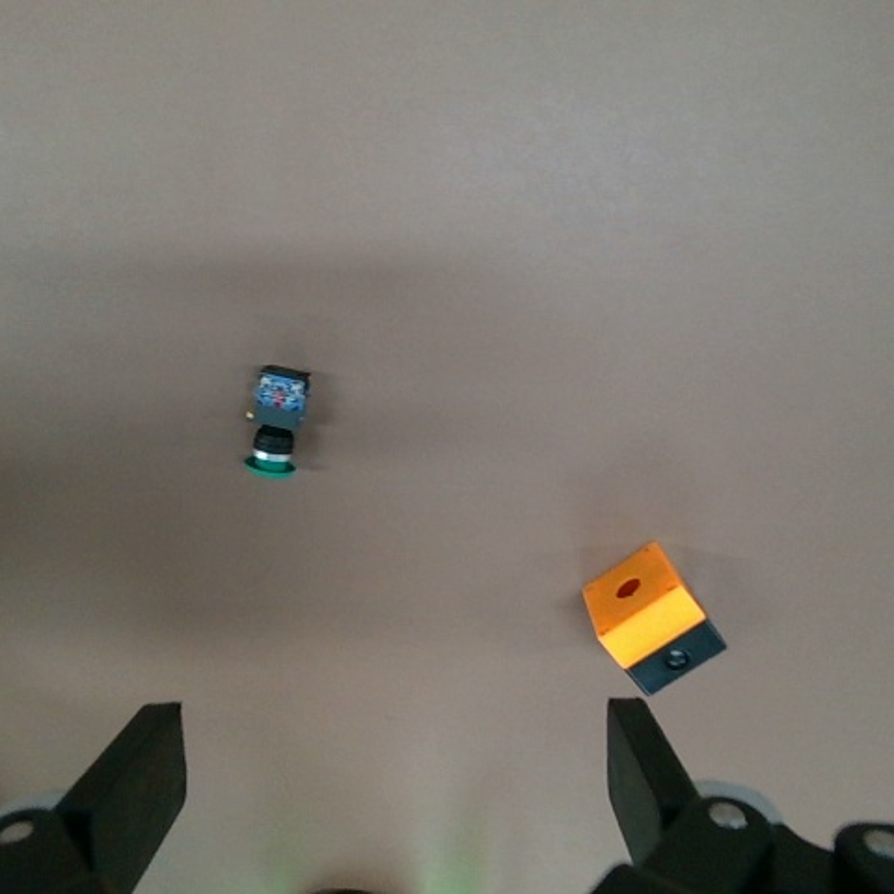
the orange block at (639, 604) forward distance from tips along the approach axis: 35 centimetres
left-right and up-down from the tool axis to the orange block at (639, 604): 16 centimetres right; 9 centimetres down
